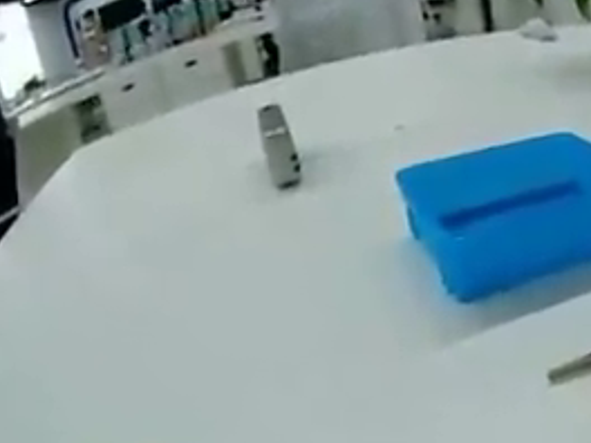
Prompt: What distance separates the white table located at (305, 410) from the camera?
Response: 267 millimeters

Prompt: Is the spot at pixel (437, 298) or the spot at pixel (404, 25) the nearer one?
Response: The spot at pixel (437, 298)

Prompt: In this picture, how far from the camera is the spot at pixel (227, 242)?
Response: 470 millimeters

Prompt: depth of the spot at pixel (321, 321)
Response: 332 millimeters

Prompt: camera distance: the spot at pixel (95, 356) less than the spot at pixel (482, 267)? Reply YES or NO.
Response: NO

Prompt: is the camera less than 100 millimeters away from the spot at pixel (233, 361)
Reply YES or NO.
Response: NO

